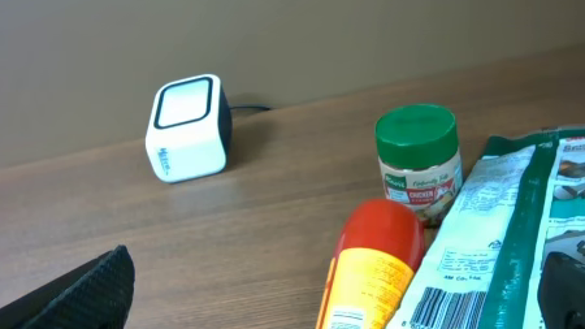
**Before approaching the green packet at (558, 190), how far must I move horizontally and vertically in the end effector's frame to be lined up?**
14.6 centimeters to the right, 8.9 centimeters down.

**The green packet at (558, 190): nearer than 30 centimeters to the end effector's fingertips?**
Yes.

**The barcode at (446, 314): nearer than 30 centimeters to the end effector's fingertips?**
Yes.

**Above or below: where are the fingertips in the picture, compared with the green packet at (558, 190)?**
Below.

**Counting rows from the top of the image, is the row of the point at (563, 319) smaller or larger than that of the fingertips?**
Larger.

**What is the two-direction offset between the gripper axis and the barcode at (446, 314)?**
5.8 centimeters to the right, 11.6 centimeters down.

